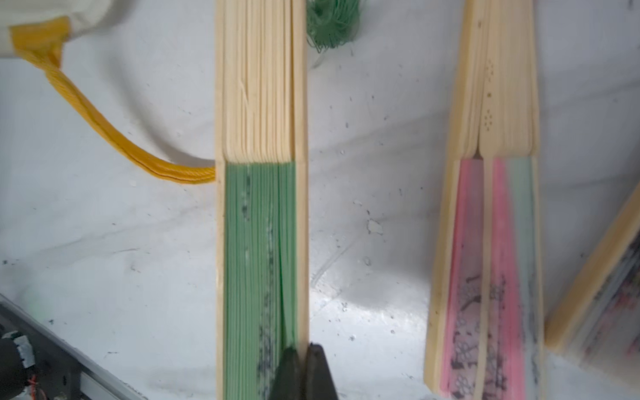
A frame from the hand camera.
- Looking at this photo, what's the depth of the spot at pixel (25, 129)?
- 304 mm.
- In this picture, how far from the camera is the pink fan at pixel (487, 275)?
- 130 mm.
- Does the green fan at pixel (262, 252) appear deeper in the image than the spot at pixel (589, 85)?
- No.
- Is the spot at pixel (26, 210) nearer to the camera than the spot at pixel (112, 316), or the other way round?
- The spot at pixel (112, 316).
- which is deeper the spot at pixel (134, 335) or the spot at pixel (580, 289)
- The spot at pixel (134, 335).
- Tell me if the spot at pixel (10, 168) is beyond 670 mm from the camera.
- No.
